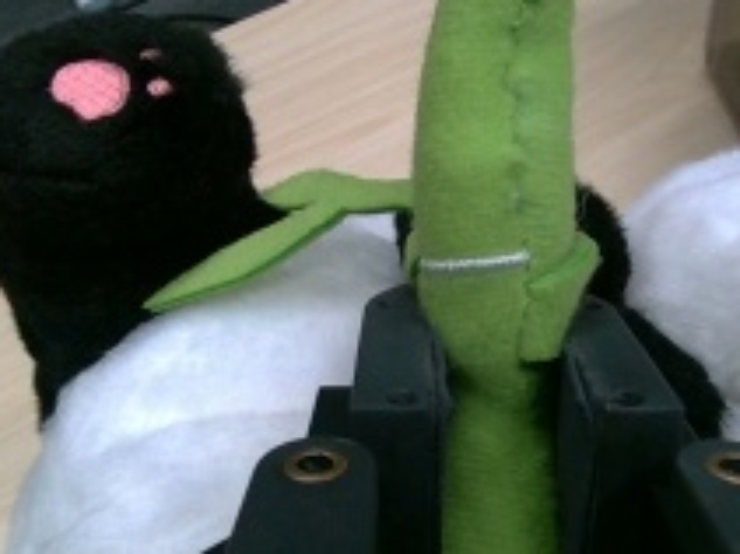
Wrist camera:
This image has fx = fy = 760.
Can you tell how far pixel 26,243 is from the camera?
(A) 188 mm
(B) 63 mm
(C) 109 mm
(C) 109 mm
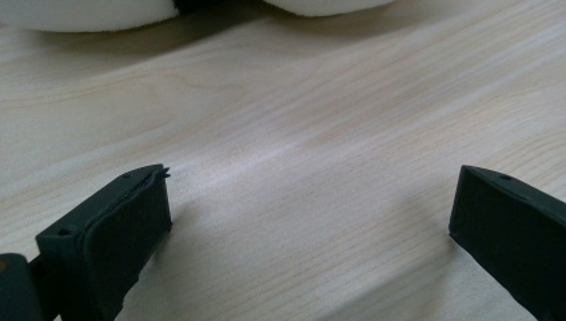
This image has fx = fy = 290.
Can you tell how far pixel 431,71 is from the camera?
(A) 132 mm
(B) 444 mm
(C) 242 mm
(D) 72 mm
(A) 132 mm
